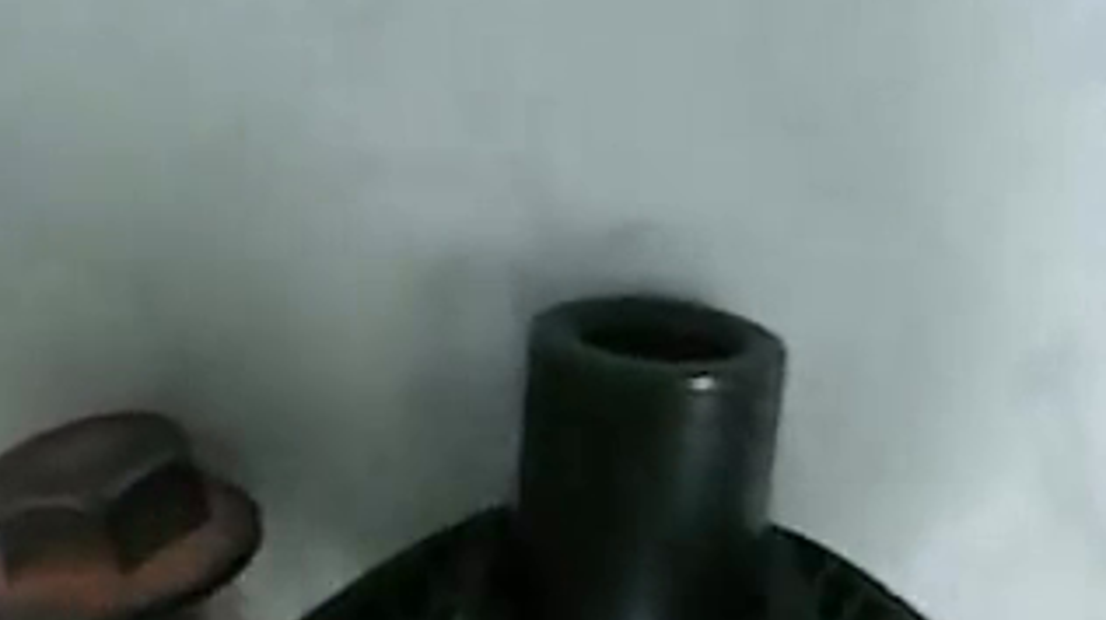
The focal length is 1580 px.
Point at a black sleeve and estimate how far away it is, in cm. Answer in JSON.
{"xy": [638, 544], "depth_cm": 11.3}
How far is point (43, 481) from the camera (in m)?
0.117
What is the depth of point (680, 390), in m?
0.110
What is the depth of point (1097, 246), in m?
0.125
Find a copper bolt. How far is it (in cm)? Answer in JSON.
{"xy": [110, 544], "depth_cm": 11.6}
